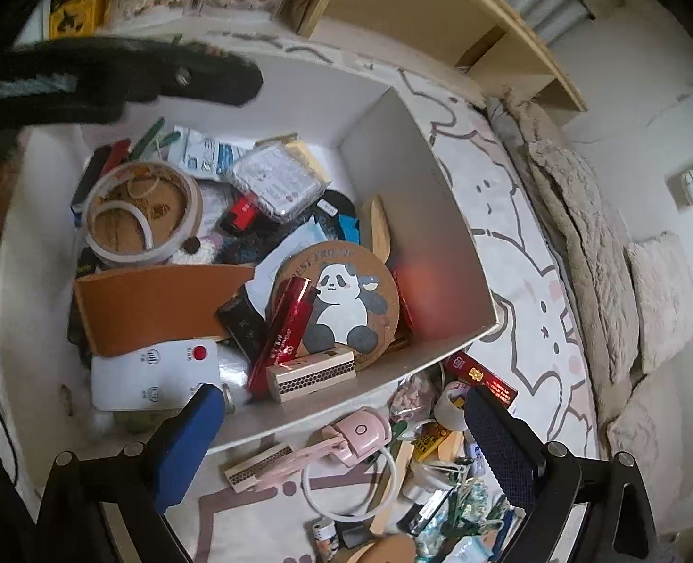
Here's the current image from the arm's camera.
Operator: Does the spot at pixel (377, 371) fall at a range of less than 80 mm from the camera?
Robot: No
Operator: Compared with the spot at pixel (433, 120), is the spot at pixel (542, 406) farther from the camera?
Robot: No
Operator: Is the spot at pixel (390, 367) at less than 400 mm from the camera?
Robot: Yes
Operator: Say the depth of the spot at pixel (251, 375). I need it in mm. Digits only.
Robot: 176
